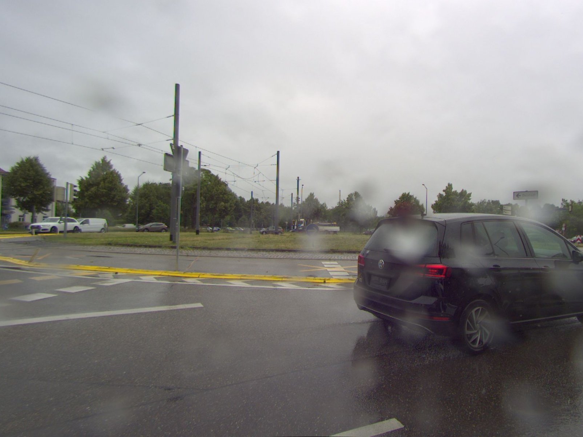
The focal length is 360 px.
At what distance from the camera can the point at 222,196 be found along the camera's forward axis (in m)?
73.2

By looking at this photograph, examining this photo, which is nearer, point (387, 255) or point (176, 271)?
point (387, 255)

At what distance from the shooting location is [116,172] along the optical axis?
2484 inches

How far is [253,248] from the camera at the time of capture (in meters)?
14.8

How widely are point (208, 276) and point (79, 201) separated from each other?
60810 millimetres

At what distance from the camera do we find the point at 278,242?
16.3 meters

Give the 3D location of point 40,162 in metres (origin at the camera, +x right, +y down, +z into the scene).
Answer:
(-42.04, -9.02, 63.77)

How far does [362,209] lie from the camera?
74492 millimetres

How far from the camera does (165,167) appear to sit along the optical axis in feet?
54.4

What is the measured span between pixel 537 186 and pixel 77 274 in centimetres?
2161

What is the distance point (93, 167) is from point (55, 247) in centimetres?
5249

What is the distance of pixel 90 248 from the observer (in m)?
14.3

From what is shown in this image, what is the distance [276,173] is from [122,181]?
3738 cm

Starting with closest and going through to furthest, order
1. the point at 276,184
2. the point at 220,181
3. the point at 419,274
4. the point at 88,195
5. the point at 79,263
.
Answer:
the point at 419,274
the point at 79,263
the point at 276,184
the point at 88,195
the point at 220,181

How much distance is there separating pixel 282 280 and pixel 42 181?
6785cm

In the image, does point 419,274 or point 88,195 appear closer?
point 419,274

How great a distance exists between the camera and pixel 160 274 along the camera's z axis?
872 centimetres

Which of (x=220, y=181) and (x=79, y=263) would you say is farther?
(x=220, y=181)

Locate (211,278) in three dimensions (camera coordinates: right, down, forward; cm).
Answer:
(-185, 134, 851)

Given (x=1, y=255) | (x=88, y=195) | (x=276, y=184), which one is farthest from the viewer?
(x=88, y=195)

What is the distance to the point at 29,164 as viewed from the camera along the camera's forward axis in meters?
61.0

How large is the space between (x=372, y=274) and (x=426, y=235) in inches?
27.7

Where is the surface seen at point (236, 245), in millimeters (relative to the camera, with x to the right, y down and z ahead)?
(-2242, 1088, 15114)
